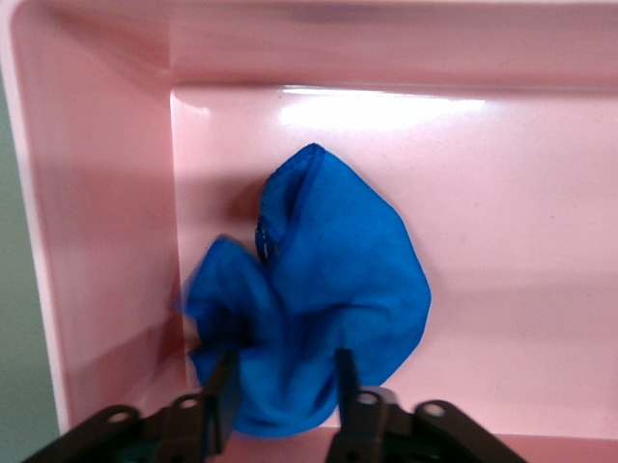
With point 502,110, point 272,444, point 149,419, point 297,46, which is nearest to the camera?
point 149,419

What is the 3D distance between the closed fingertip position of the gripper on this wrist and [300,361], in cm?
3.7

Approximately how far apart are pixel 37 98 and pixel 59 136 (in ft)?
0.044

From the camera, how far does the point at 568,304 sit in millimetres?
227

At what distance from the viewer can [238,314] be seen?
8.23 inches

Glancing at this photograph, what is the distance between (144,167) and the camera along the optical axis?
0.594 feet

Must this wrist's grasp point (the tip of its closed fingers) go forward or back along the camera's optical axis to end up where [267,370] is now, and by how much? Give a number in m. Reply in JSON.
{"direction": "forward", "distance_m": 0.025}

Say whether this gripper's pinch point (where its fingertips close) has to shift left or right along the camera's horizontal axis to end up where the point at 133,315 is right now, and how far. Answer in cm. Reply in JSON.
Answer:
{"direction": "left", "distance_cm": 7.4}

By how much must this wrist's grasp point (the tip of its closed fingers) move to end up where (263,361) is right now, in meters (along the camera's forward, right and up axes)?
(0.025, -0.014, -0.005)

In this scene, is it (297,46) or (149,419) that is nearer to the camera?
(149,419)

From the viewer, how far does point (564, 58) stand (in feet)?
0.498

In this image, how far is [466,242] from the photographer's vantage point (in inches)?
8.67

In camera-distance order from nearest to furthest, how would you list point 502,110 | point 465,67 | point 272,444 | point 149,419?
point 149,419 < point 465,67 < point 502,110 < point 272,444

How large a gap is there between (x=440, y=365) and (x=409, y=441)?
150mm

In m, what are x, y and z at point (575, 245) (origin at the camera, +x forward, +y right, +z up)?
(0.218, 0.156, -0.007)

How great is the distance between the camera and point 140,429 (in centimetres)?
11.0

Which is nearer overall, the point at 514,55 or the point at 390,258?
the point at 514,55

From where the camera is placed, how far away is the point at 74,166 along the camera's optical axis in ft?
0.445

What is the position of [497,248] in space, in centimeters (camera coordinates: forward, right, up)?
(22.0, 11.0, -0.9)

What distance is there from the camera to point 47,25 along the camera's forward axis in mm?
118

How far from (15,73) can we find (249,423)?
0.196 metres

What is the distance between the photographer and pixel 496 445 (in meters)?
0.093

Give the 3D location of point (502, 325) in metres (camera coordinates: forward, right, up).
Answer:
(0.232, 0.120, -0.058)

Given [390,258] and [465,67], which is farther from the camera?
[390,258]

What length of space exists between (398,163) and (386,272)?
0.203ft

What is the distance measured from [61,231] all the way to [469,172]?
198 millimetres

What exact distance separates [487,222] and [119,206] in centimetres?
19.4
